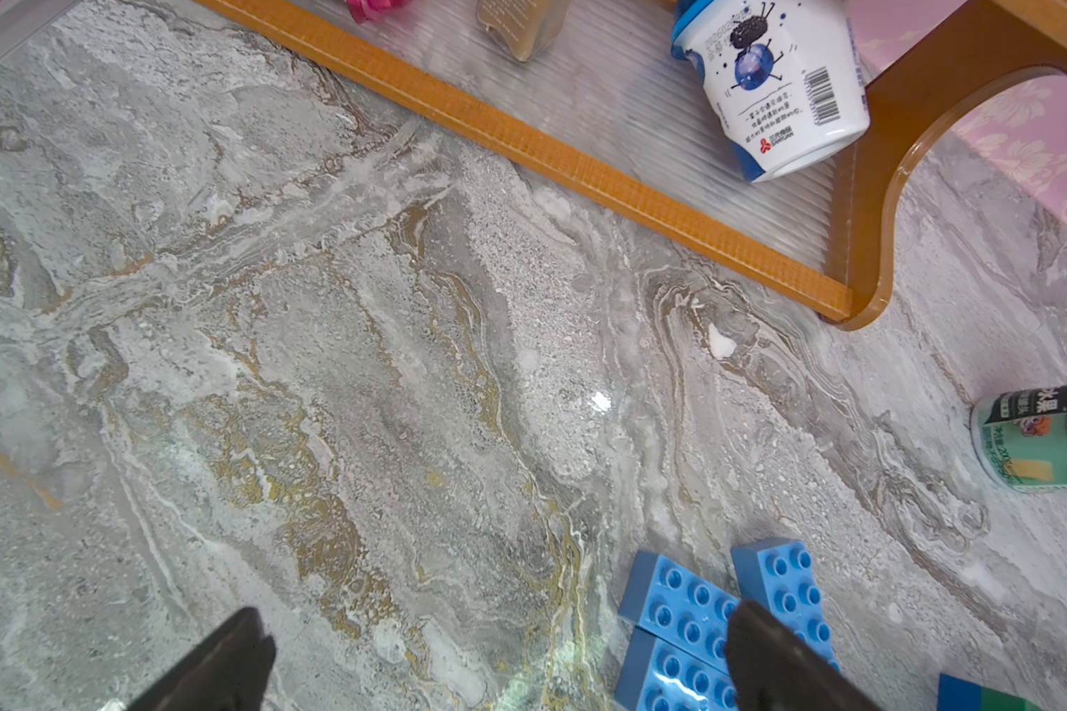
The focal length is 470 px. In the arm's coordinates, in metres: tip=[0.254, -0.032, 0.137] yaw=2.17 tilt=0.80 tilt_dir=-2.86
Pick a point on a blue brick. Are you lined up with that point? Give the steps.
Blue brick: at (676, 694)
Going straight down, the gripper lands at: (414, 558)
Offset right in the image ≈ 0.115 m
Offset up in the image ≈ -0.055 m
Image right, in the arm's axes = (cos(yaw), sin(yaw)) = (cos(2.17), sin(2.17)) = (-0.564, 0.826)
Image up, in the arm's axes = (-sin(yaw), cos(yaw)) = (-0.826, -0.564)
Move = offset right × image right + offset up × image up = 0.115 × (-0.564, 0.826) + (-0.055) × (-0.826, -0.564) = (-0.019, 0.126) m
Target = tip + move = (0.254, -0.032) + (-0.019, 0.126) = (0.235, 0.094) m
Distance to move = √((-0.019)² + 0.126²) = 0.127 m
Lined up (within 0.02 m)? 0.127 ≥ 0.02, so no
